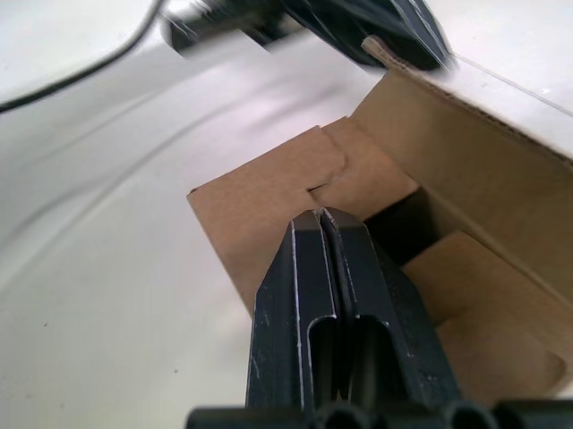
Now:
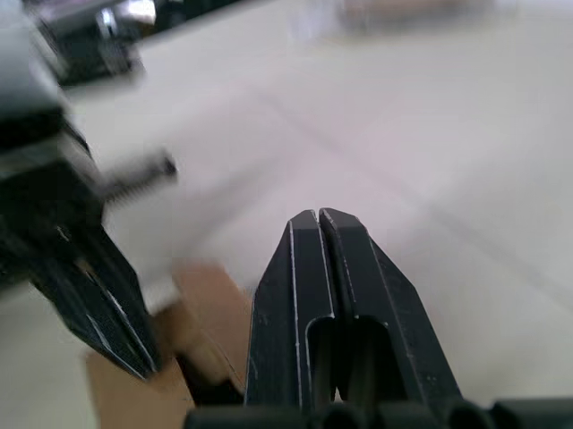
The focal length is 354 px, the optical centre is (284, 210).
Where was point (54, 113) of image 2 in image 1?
moved
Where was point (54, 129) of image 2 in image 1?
moved
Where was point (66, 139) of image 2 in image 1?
out of view
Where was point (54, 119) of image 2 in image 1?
moved
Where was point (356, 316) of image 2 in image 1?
on the gripper
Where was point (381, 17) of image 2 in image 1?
out of view
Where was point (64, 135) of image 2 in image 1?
out of view
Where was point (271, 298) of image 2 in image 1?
on the gripper
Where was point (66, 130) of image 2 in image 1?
out of view
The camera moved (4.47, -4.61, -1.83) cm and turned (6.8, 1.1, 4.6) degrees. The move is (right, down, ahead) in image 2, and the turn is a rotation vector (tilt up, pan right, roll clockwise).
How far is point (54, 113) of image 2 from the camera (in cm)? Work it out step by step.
In image 1: it moved, so can't triangulate
Depth by eye ≈ 11.9 cm
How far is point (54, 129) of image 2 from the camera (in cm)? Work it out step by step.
In image 1: it moved, so can't triangulate
Depth by eye ≈ 12.4 cm
